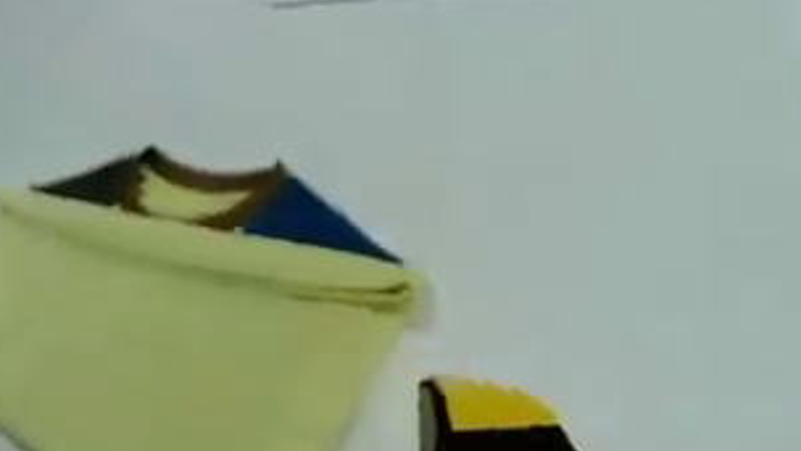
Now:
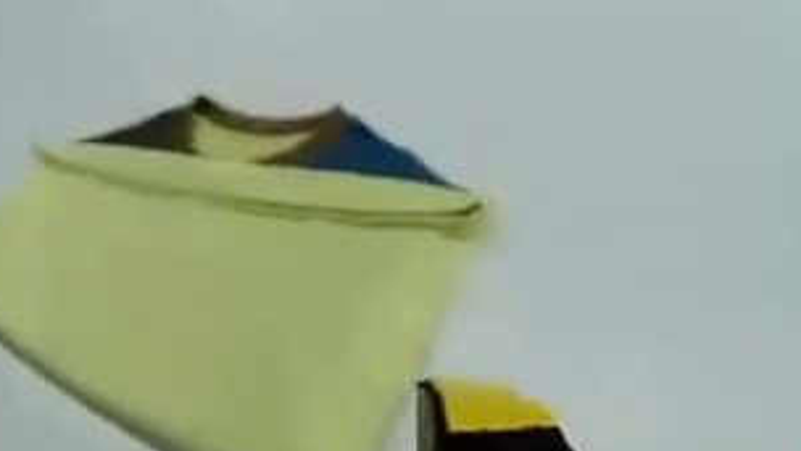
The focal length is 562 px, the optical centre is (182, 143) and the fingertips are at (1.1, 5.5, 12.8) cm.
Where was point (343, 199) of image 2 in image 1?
[277, 268]
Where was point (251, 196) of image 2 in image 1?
[191, 261]
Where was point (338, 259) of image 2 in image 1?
[271, 331]
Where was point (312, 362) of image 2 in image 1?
[237, 437]
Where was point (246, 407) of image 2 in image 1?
out of view
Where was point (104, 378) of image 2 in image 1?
[50, 438]
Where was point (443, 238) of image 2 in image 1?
[373, 314]
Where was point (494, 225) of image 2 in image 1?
[424, 300]
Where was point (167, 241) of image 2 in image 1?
[111, 304]
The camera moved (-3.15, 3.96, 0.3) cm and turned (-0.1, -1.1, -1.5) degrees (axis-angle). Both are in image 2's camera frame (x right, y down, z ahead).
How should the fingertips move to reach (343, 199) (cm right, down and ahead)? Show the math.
Same point in image 1: (277, 268)
Lens distortion: small
With the camera's turn undone = (277, 268) rotated by (0.1, 1.1, 1.5) degrees = (285, 270)
Shift in y = 270 - 199 = 71 px
Pixels from centre = 270 - 143 = 127 px
Depth = (focal length * move down - pixels from centre * move ahead) / shift = (562 * 3.96 - 127 * 0.3) / 71 = (2225.52 - 38.1) / 71 = 2187.42 / 71 = 30.8 cm
Right of the camera ≈ 9.1 cm
Down from the camera ≈ 3.1 cm
Offset = (right, down, depth) - fingertips = (9.1, 3.1, 30.8) - (1.1, 5.5, 12.8) = (8.0, -2.4, 18.0) cm
Between the fingers? no
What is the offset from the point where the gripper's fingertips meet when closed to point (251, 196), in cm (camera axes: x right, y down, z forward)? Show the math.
Same point in image 1: (191, 261)
Lens distortion: small
With the camera's turn undone = (191, 261) rotated by (0.1, 1.1, 1.5) degrees = (199, 260)
Shift in y = 260 - 196 = 64 px
Pixels from centre = 260 - 143 = 117 px
Depth = (focal length * move down - pixels from centre * move ahead) / shift = (562 * 3.96 - 117 * 0.3) / 64 = (2225.52 - 35.1) / 64 = 2190.42 / 64 = 34.2 cm
Right of the camera = (x - centre x) * depth / focal length = (251 - 182) * 34.2 / 562 = 4.2 cm
Down from the camera = (y - centre y) * depth / focal length = (196 - 143) * 34.2 / 562 = 3.2 cm
Offset = (right, down, depth) - fingertips = (4.2, 3.2, 34.2) - (1.1, 5.5, 12.8) = (3.1, -2.3, 21.4) cm
Between the fingers? no
